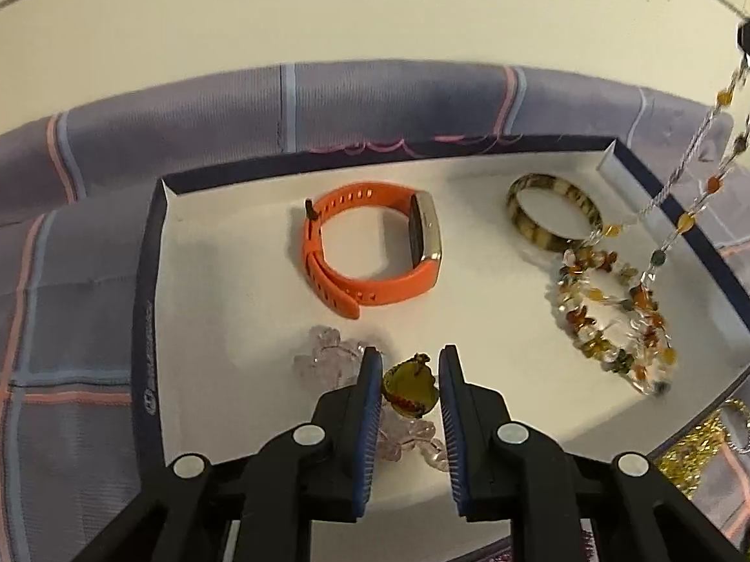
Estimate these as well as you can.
Q: How much distance separates the camera from the orange watch? Round it.
A: approximately 16 centimeters
Q: Measured side to side, is the orange watch larger than 2.5 centimeters? Write 1 for yes and 0 for no.
A: 1
Q: Quick one: depth of the amber pendant? Round it.
A: approximately 13 centimeters
